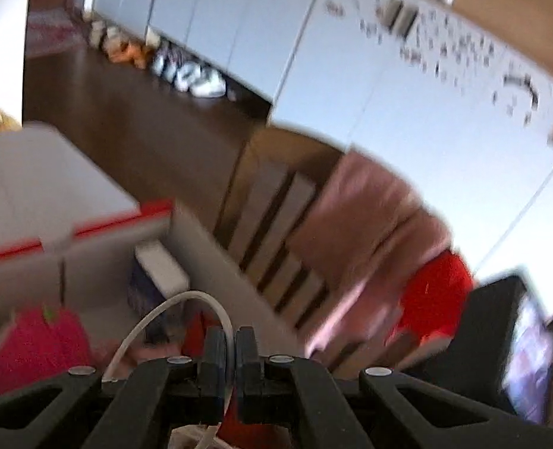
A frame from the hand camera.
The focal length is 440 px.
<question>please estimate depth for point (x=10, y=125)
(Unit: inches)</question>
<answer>49.3in</answer>
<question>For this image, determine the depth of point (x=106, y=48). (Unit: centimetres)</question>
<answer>241.5cm</answer>
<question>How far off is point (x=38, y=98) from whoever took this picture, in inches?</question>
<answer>74.6in</answer>
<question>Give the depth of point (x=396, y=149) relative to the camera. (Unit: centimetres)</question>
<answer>189.6cm</answer>
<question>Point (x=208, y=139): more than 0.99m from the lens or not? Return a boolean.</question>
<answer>true</answer>
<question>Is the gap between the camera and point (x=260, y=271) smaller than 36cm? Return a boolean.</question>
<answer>false</answer>
